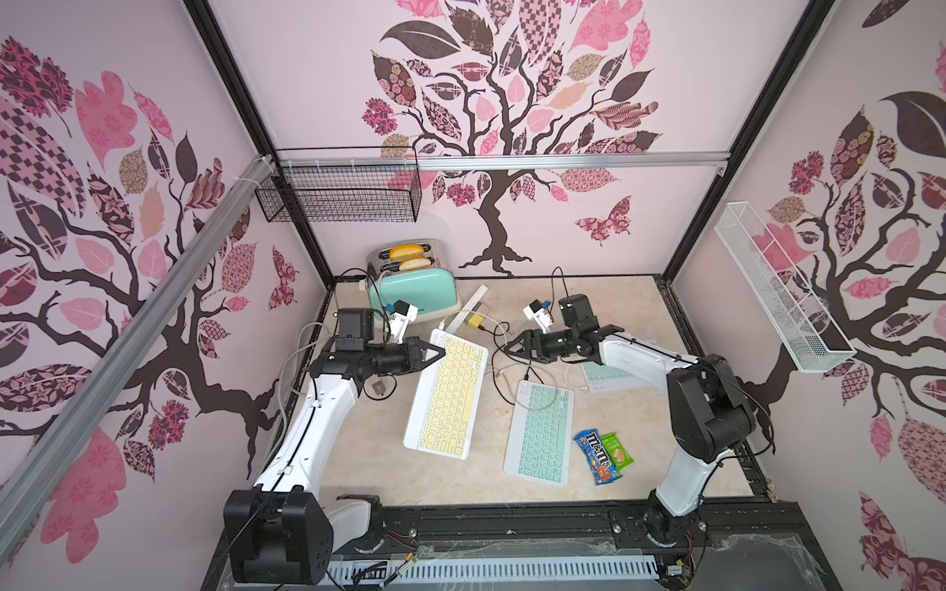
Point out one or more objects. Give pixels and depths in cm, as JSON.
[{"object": "yellow USB charger", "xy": [474, 319], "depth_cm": 108.9}]
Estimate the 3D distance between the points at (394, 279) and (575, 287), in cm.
60.3
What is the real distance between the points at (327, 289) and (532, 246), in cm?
73.5
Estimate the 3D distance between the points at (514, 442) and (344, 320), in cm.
50.4
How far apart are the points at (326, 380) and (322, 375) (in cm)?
1.1
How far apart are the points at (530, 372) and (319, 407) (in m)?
0.62
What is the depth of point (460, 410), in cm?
76.3
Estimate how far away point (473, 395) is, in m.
0.80
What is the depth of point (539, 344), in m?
0.80
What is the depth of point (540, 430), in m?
0.89
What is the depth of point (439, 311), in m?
1.08
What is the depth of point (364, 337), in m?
0.64
